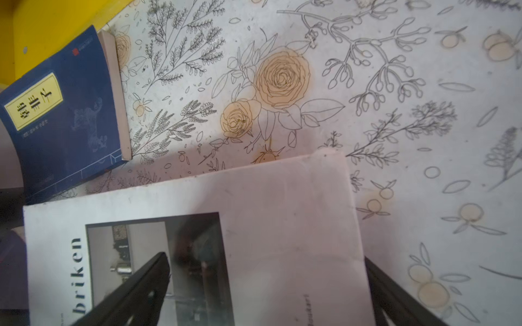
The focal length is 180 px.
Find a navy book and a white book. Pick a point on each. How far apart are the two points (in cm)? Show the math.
Navy book: at (60, 114), depth: about 20.3 cm
White book: at (254, 231), depth: about 9.0 cm
Gap across the image: about 23.2 cm
Depth gap = 20.3 - 9.0 = 11.3 cm
Distance = sqrt(gap across the image^2 + depth gap^2) = sqrt(23.2^2 + 11.3^2) = 25.8 cm
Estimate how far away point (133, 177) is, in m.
0.17
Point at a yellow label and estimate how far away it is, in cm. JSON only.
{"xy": [40, 97], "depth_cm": 21.2}
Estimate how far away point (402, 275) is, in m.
0.10
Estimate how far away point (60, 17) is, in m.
0.22
